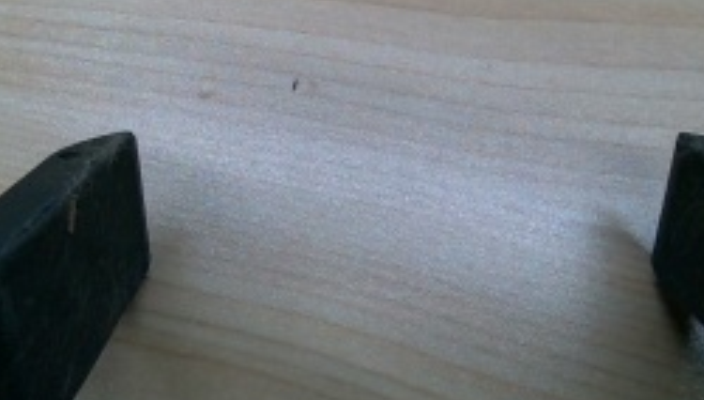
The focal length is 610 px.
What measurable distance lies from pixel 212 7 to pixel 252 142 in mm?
32

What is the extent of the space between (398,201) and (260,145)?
0.086ft

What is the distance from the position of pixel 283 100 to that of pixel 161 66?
2.5cm

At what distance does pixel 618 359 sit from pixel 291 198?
5.7cm

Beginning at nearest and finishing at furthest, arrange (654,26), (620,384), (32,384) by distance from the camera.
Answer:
(32,384), (620,384), (654,26)

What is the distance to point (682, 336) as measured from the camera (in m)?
0.10

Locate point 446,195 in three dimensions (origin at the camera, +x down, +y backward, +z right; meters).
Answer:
(-0.001, -0.105, 0.016)

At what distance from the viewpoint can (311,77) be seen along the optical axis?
0.372 ft

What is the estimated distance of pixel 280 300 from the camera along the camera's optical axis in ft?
0.32

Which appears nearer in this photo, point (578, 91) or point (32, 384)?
point (32, 384)

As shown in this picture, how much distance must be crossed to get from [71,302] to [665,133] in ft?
0.33

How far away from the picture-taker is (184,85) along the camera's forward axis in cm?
11.3

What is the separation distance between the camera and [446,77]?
113 millimetres

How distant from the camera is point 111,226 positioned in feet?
0.26

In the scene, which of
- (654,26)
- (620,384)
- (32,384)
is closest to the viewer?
(32,384)

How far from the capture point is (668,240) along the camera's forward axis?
8.8 centimetres

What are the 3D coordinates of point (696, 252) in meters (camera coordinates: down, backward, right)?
(0.007, -0.081, 0.045)

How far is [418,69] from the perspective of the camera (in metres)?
0.11

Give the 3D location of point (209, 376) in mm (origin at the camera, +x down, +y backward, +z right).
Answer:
(26, -94, -21)

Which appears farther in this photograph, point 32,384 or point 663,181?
point 663,181

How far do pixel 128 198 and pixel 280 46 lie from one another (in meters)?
0.05

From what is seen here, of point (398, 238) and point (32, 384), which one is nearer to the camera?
point (32, 384)

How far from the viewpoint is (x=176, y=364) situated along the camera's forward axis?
0.10m
